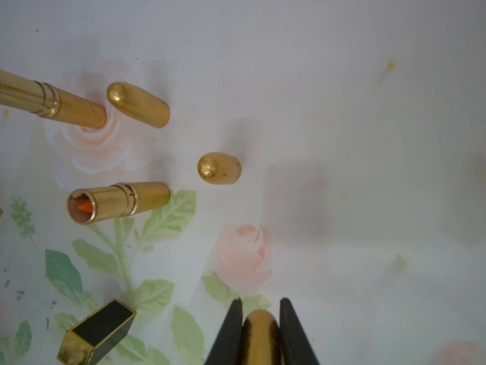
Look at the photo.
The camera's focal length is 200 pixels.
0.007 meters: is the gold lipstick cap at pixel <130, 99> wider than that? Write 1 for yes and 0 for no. 1
